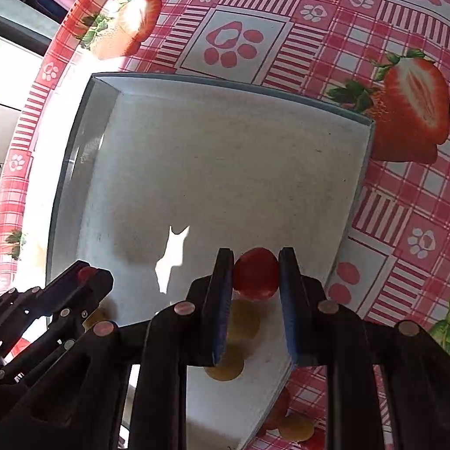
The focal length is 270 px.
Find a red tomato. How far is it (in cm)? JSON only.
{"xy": [257, 270], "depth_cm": 11.0}
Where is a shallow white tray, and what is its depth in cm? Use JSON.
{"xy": [242, 166], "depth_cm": 16.9}
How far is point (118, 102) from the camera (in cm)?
20.5
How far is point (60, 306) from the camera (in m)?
0.13
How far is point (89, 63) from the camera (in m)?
0.21
